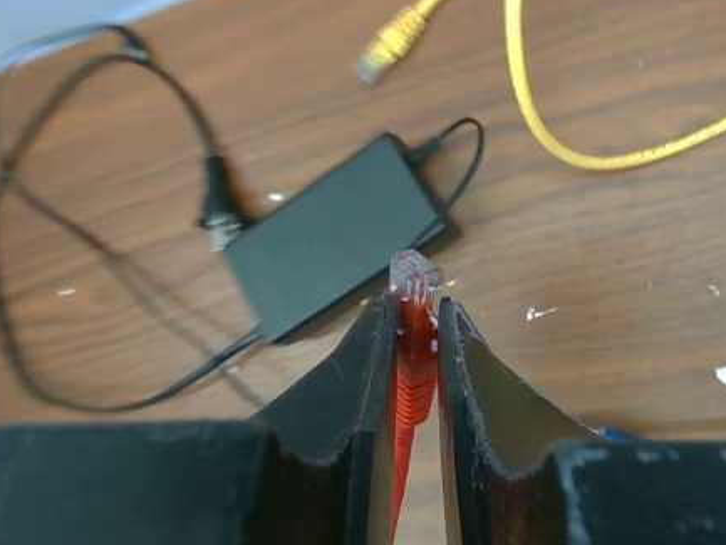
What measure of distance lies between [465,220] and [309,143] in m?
0.097

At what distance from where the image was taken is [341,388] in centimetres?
9.5

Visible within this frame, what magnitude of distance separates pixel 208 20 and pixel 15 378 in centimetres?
24.9

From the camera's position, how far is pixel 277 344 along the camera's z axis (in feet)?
1.210

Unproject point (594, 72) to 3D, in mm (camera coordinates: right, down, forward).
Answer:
(114, -98, 310)

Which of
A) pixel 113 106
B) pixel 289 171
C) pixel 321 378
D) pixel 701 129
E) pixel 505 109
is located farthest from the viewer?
pixel 113 106

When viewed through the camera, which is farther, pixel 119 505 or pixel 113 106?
pixel 113 106

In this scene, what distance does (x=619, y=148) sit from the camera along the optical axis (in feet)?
1.004

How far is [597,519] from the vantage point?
0.031 m

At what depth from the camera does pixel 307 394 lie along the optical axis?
9.2 cm

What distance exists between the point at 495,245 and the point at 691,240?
0.093 m

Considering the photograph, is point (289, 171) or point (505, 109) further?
point (289, 171)

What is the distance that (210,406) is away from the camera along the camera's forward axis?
38.2 cm

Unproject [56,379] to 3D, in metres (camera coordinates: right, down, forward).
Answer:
(-0.185, 0.064, 0.419)

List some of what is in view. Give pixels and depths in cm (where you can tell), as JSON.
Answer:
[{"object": "small black adapter", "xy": [336, 238], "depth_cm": 31.7}, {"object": "red cable", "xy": [404, 401]}]

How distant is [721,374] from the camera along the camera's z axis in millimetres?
291

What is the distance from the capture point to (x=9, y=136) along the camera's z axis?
435 millimetres

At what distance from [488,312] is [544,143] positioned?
0.088 meters
